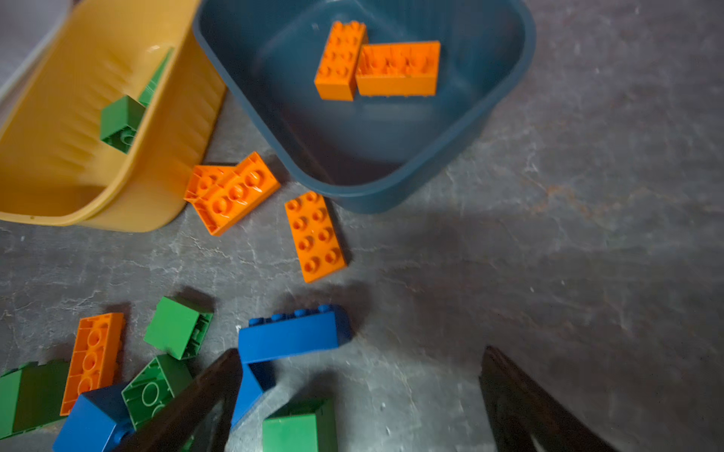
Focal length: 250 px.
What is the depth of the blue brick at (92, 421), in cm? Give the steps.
True size ~ 4.2 cm
Endpoints: (63, 426), (129, 415)
Apparent size = sqrt((129 - 63)**2 + (426 - 415)**2) = 67 px
Distance from the camera = focal length * true size / apparent size = 250 * 4.2 / 67 = 15.7 cm
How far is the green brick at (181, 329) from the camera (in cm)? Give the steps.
True size ~ 4.1 cm
Endpoints: (153, 317), (203, 339)
Apparent size = sqrt((203 - 153)**2 + (339 - 317)**2) = 55 px
Distance from the camera = focal length * true size / apparent size = 250 * 4.1 / 55 = 18.6 cm
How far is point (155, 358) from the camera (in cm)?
17.6
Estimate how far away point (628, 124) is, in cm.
17.8
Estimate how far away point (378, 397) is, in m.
0.161
